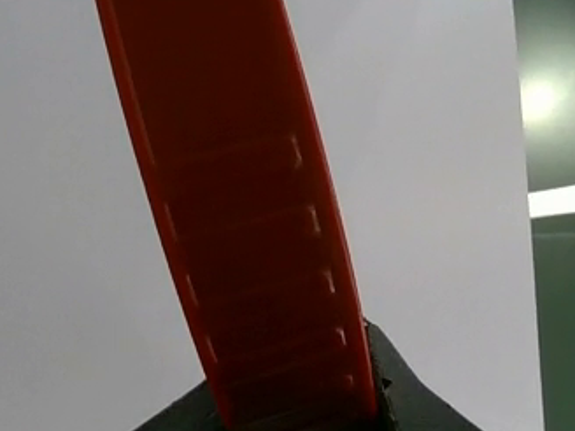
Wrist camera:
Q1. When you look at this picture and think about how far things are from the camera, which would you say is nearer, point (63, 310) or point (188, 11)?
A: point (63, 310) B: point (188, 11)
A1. B

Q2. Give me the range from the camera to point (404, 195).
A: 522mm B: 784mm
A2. B

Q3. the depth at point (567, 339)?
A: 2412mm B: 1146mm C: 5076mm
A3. B

